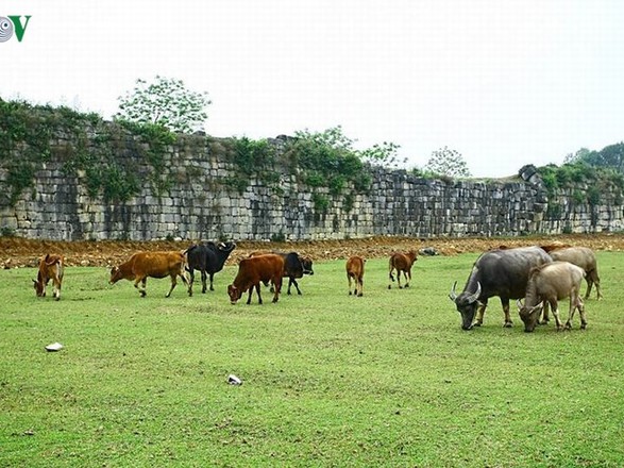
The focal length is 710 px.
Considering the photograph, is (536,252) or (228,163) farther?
(228,163)

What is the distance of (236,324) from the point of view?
10.1 metres

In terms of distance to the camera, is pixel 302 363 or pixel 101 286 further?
pixel 101 286

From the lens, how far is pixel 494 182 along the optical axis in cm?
3759

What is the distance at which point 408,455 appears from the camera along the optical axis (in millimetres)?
5127

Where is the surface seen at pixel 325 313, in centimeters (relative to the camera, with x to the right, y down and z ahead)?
(22, 127, 1142)

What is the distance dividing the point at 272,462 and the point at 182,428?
3.12ft

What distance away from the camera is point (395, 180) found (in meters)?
32.9

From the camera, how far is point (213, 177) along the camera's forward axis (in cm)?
2616

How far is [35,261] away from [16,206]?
152 inches

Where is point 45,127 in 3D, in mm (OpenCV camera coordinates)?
(-8357, -3346, 22144)

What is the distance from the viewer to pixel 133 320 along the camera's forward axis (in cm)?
1016

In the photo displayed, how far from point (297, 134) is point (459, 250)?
12.7 m

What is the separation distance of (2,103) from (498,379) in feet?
62.3

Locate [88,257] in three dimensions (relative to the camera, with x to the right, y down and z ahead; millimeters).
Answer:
(-6042, 647, 19156)

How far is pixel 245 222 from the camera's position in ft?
88.0

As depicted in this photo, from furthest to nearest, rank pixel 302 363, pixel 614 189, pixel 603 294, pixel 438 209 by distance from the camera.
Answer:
1. pixel 614 189
2. pixel 438 209
3. pixel 603 294
4. pixel 302 363

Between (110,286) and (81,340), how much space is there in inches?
240

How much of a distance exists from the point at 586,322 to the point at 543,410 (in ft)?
14.6

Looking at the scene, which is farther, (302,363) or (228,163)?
(228,163)

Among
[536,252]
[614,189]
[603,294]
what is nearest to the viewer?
[536,252]

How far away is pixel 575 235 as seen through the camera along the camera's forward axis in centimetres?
3890

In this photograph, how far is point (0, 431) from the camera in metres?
5.51
